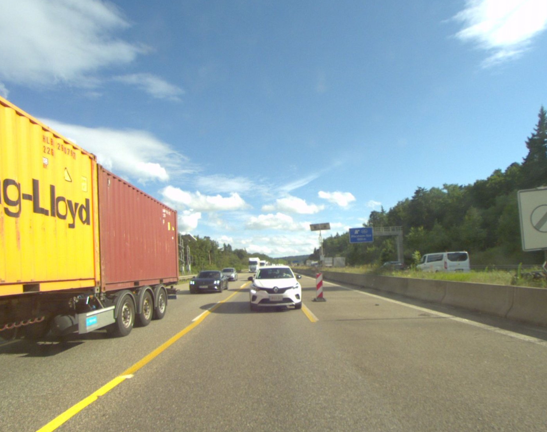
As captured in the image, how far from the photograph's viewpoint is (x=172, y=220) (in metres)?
12.6

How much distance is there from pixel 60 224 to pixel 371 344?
20.1 ft

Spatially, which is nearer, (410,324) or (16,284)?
(16,284)

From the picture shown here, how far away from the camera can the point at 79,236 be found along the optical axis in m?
6.40

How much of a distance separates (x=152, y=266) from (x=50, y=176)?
15.6ft

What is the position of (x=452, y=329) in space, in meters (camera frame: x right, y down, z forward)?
(4.25, 2.72, 8.21)

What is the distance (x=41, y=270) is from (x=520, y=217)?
35.7ft

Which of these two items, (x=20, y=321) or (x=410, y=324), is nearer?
(x=20, y=321)

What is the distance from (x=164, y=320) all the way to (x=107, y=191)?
5148mm

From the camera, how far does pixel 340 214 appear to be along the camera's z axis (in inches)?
591

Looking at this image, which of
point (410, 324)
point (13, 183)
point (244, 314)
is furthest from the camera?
point (244, 314)

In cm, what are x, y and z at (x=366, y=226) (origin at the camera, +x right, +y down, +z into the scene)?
(1859, 256, 7286)

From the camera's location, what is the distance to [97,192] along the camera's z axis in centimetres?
718

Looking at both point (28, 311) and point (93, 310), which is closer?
point (28, 311)

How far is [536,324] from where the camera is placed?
8161 mm

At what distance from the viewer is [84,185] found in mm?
6708

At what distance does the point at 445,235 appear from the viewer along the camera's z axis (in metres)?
59.3

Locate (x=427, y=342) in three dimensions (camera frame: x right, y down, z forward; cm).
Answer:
(314, 260, 701)

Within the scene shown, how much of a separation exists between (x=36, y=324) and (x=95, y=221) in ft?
7.30

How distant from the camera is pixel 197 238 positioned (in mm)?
51502

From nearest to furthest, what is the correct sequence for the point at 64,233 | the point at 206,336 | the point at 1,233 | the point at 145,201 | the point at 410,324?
the point at 1,233, the point at 64,233, the point at 206,336, the point at 410,324, the point at 145,201

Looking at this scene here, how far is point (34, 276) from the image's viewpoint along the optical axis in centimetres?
502

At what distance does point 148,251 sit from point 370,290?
1424 centimetres
